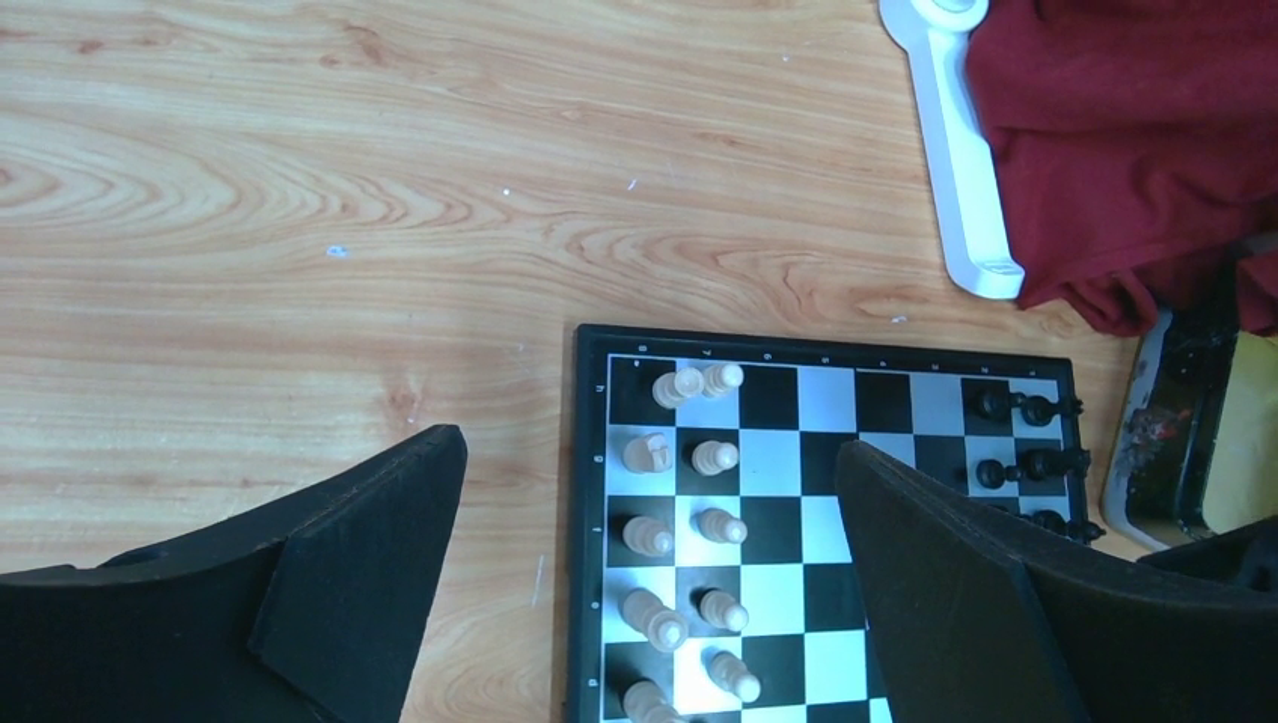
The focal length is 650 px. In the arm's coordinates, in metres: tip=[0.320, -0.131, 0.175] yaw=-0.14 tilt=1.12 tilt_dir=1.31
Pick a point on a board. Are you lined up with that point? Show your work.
Board: at (828, 392)
Spot straight below the gripper: (564, 483)
Offset right in the picture ≈ 0.128 m
Offset up in the picture ≈ 0.048 m
Picture right, in the arm's axes = (cos(yaw), sin(yaw)) = (cos(-0.14), sin(-0.14)) = (0.990, -0.140)
Picture up, in the arm's axes = (-sin(yaw), cos(yaw)) = (0.140, 0.990)
Move = offset right · picture right + offset up · picture up = 0.128 · (0.990, -0.140) + 0.048 · (0.140, 0.990) = (0.133, 0.030) m
Goal = tip + move = (0.320, -0.131) + (0.133, 0.030) = (0.453, -0.101) m
Distance to move = √(0.133² + 0.030²) = 0.136 m
Lined up (within 0.02 m)? 0.136 ≥ 0.02, so no
